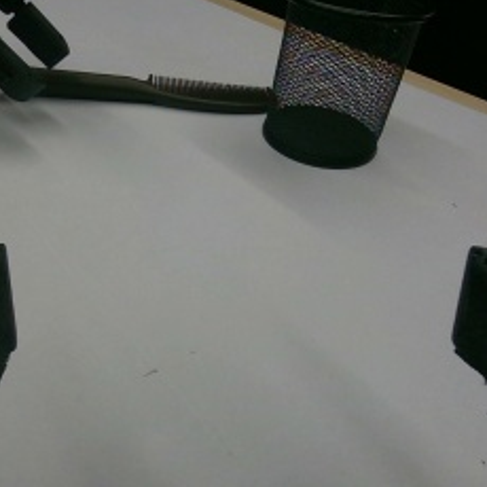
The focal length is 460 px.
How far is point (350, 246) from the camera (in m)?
0.25
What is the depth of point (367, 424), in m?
0.17
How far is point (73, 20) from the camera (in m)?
0.50
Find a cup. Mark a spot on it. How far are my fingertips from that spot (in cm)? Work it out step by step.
Where the fingertips would meet: at (230, 259), depth ≈ 11.2 cm
Cup: at (354, 17), depth ≈ 25.2 cm
Ahead = object depth - fingertip depth = 25.2 - 11.2 = 14.0 cm
Right of the fingertips ≈ 7.9 cm
Down from the fingertips ≈ -12.4 cm
Total distance = sqrt(ahead^2 + right^2 + down^2) = sqrt(14.0^2 + 7.9^2 + (-12.4)^2) = 20.3 cm
